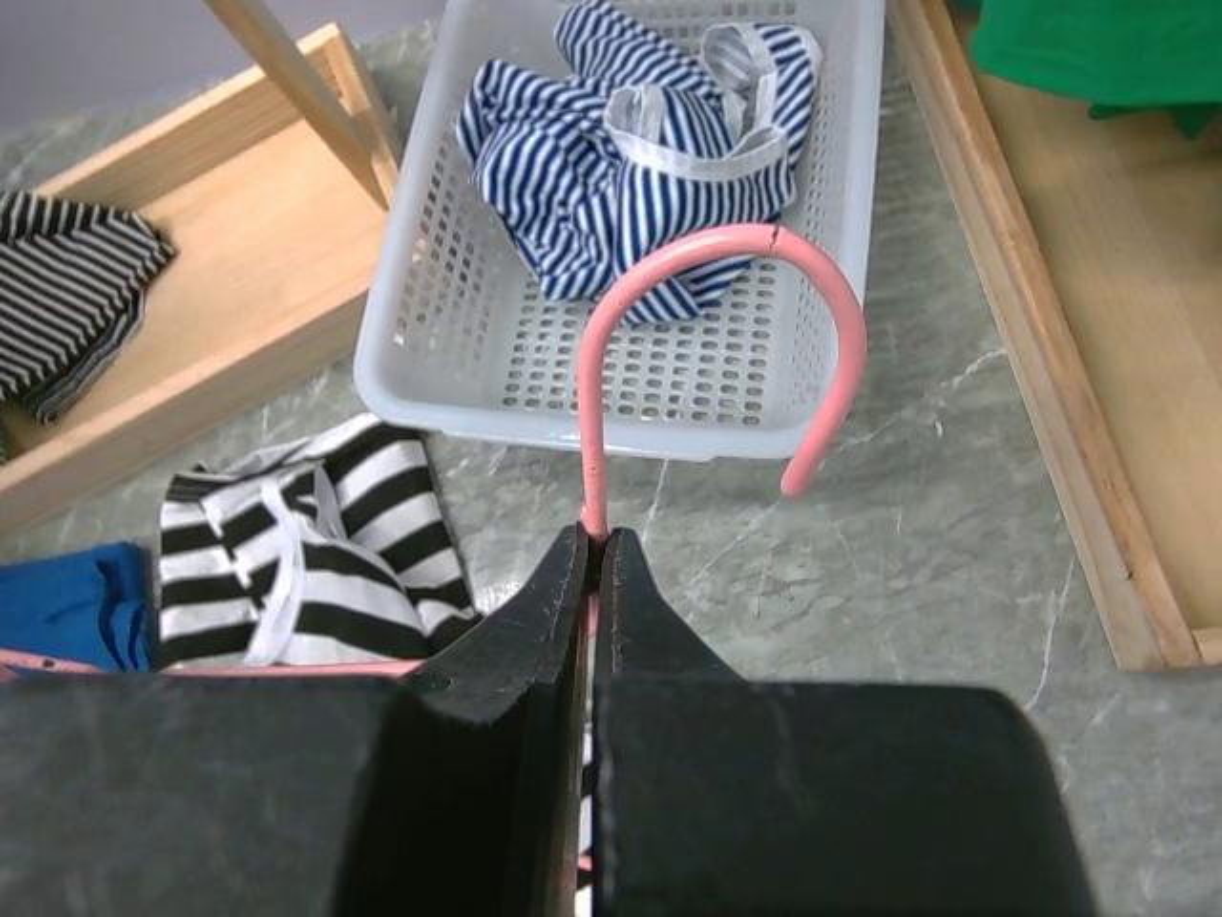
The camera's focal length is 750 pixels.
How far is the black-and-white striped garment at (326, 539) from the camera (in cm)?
50.9
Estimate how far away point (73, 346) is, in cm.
56.4
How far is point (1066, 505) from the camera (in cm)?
41.0
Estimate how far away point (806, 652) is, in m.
0.423
